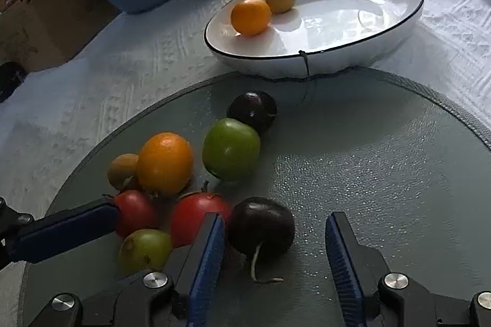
Would the stemmed dark plum go between two walls 0.01 m apart? Return a boolean. False
For the cardboard box and the stemmed dark plum, whose distance to the camera is larger? The cardboard box
Q: distance between the stemmed dark plum @ (261, 224) and the cardboard box @ (40, 26) in m? About 0.456 m
